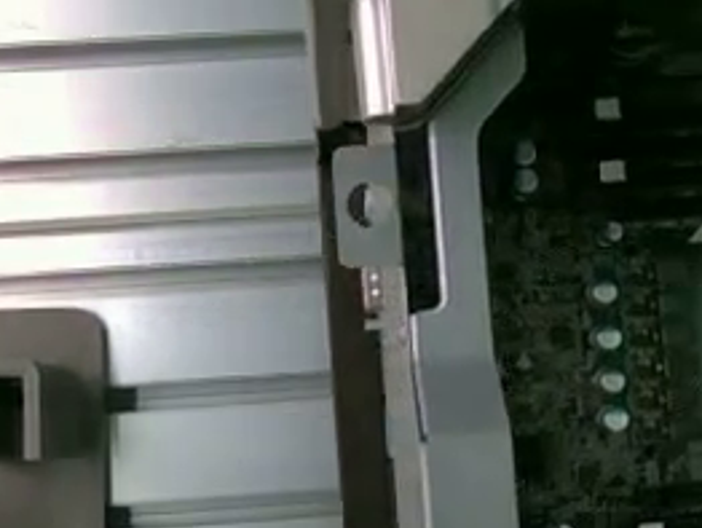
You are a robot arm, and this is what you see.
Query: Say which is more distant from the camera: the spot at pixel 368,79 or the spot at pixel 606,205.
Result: It's the spot at pixel 606,205.
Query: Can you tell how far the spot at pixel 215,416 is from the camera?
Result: Roughly 14.1 inches.
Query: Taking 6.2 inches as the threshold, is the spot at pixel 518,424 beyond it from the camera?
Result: Yes.
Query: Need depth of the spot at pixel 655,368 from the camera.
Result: 13.5 inches, roughly.
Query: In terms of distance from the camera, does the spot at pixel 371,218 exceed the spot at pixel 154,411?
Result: No.
